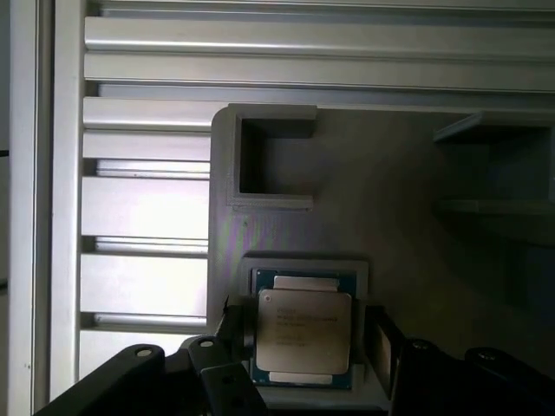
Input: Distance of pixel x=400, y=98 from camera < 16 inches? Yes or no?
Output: Yes.
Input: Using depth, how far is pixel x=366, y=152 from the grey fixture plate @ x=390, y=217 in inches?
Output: 1.3 inches.
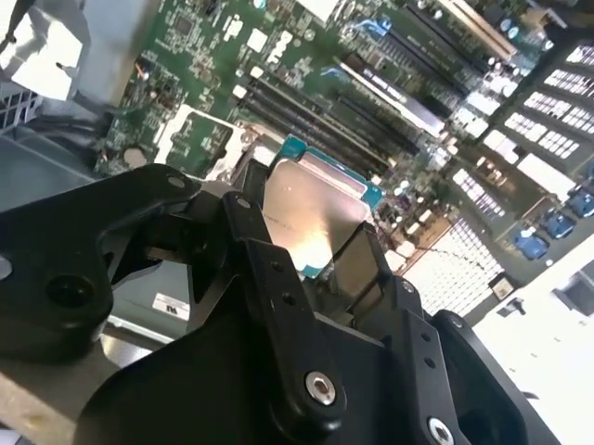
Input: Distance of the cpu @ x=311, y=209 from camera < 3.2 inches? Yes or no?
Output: No.
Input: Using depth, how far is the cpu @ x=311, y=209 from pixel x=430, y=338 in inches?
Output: 2.7 inches.
